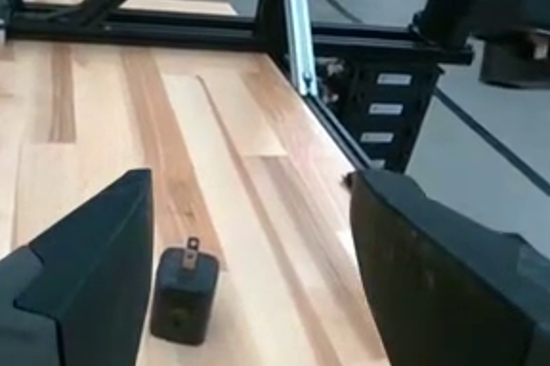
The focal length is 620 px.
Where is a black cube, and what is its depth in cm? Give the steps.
Position in the image: (186, 296)
Edges: (174, 342), (195, 238)
Size in pixels = √((195 - 174)² + (342 - 238)²) = 106 px
Real size ≈ 5.7 cm
Depth = focal length × real size / size in pixels = 620 × 5.7 / 106 = 33.3 cm
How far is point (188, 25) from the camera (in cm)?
74.5
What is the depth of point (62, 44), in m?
0.678
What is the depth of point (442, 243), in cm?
7.5
